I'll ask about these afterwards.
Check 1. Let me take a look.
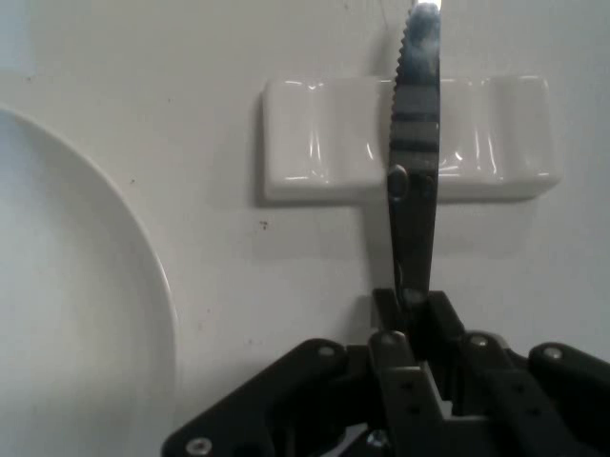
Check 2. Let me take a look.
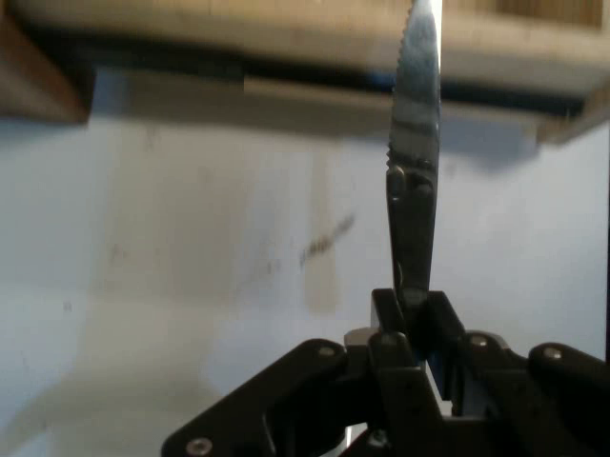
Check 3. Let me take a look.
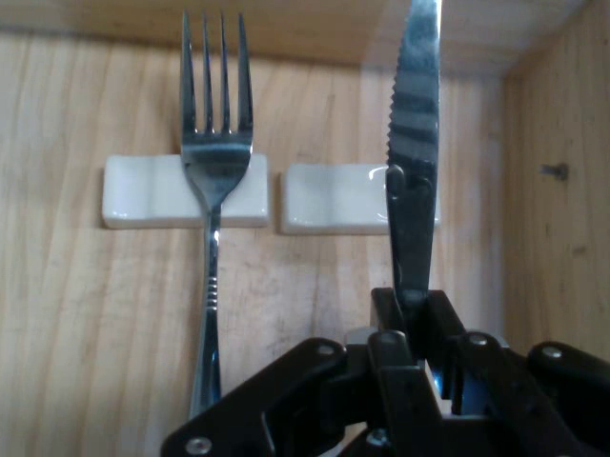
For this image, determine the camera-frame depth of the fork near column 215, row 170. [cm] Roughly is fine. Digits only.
26
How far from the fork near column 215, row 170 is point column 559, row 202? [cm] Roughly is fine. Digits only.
15
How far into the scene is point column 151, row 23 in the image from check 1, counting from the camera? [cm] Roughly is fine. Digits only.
21
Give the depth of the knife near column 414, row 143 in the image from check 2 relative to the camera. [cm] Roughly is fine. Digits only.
17
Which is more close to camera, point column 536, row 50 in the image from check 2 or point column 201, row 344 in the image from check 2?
point column 536, row 50 in the image from check 2
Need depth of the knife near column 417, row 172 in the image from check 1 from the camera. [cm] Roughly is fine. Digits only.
19
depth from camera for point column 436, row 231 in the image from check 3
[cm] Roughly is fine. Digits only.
29
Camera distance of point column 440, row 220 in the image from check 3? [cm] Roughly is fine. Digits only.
29
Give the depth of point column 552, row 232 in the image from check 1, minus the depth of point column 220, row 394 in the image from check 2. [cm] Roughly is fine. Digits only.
-13
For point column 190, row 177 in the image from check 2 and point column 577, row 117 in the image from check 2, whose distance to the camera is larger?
point column 190, row 177 in the image from check 2
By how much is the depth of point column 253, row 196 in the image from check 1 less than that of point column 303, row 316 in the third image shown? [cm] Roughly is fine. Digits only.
7
